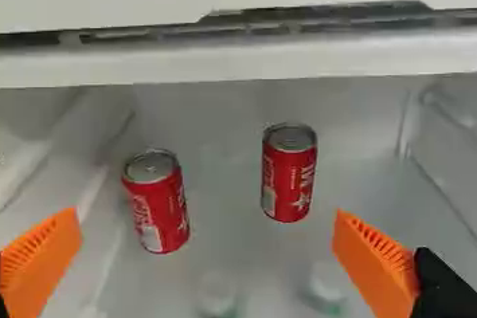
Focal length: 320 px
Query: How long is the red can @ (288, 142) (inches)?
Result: Maybe 4.3 inches.
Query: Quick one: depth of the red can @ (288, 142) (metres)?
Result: I'd say 0.326 metres.
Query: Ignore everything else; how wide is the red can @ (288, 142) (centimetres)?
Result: Close to 5.3 centimetres.
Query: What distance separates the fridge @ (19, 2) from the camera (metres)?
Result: Estimated at 0.121 metres.
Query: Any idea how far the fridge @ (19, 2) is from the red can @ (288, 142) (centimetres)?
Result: 26.0 centimetres or so.
